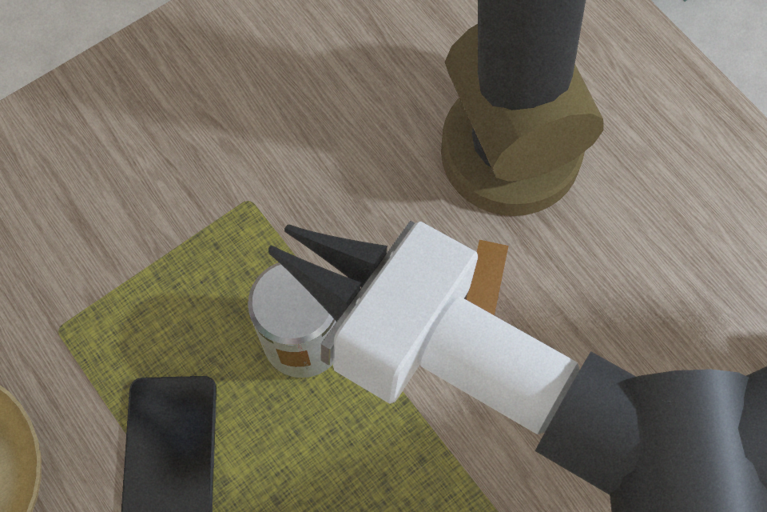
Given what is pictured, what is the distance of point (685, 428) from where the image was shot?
50.4 centimetres

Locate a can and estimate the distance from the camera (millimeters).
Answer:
[288, 322], 853 millimeters

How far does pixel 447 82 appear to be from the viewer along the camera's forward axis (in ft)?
3.485

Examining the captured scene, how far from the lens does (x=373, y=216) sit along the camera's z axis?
1008 mm

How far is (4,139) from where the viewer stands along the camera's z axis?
1044mm

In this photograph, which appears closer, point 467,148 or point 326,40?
point 467,148

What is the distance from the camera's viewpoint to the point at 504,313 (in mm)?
970

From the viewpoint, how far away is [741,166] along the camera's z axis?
3.357 ft

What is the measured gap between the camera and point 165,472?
91.1 centimetres

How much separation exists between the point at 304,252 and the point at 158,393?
18.7cm

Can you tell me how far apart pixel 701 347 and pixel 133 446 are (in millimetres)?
518

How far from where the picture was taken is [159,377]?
3.097 ft

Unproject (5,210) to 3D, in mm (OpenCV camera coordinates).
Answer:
(-366, -44, 1015)

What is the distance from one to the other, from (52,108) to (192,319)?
0.897 feet

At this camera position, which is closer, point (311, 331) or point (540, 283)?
point (311, 331)

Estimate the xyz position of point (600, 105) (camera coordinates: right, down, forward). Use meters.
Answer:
(0.217, -0.151, 1.050)

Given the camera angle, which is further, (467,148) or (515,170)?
(467,148)

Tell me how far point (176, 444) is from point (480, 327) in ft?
1.506
